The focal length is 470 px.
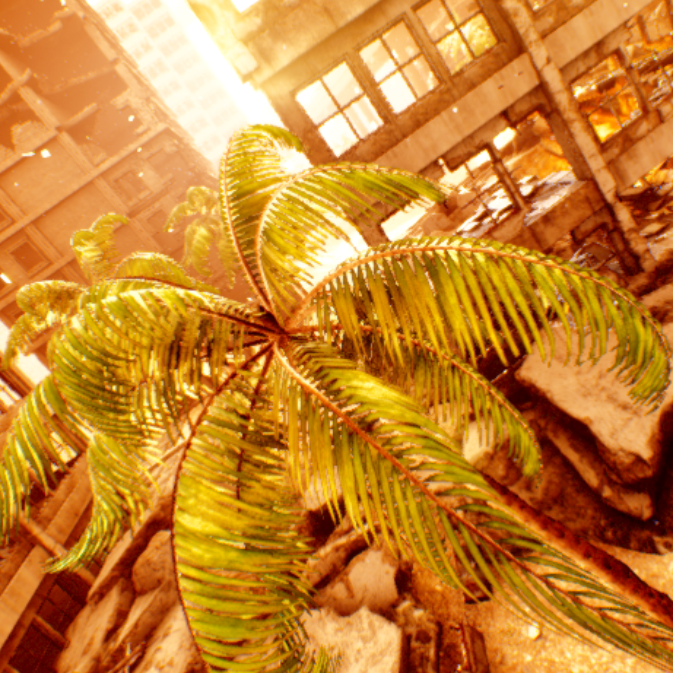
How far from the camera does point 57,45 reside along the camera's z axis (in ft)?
101

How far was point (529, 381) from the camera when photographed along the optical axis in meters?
9.22

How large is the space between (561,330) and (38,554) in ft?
50.3

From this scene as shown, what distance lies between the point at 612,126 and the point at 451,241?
72.6 ft

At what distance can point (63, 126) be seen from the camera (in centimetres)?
2776

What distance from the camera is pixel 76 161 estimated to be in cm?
2820

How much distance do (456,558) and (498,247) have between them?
7.71 metres

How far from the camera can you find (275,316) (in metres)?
4.98

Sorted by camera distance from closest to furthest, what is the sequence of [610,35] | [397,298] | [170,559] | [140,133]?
[397,298]
[610,35]
[170,559]
[140,133]

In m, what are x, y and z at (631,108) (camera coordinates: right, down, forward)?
(13.39, -10.34, 19.47)

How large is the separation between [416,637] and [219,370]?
7309 millimetres

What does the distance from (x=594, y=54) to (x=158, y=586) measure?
15005mm

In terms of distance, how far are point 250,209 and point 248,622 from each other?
3815 mm

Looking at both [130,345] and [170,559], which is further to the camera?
[170,559]

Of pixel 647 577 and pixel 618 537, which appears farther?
pixel 618 537

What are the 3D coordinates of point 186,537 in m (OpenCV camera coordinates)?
(-1.14, 1.51, 3.85)

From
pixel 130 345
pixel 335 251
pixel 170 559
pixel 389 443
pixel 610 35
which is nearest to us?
pixel 389 443

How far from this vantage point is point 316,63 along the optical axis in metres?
8.28

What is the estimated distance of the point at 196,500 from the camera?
390cm

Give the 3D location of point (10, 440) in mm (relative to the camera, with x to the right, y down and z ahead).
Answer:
(-2688, 825, 4146)

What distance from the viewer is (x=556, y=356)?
363 inches

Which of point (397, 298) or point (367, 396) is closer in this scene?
point (367, 396)

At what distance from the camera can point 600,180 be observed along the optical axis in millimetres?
9486
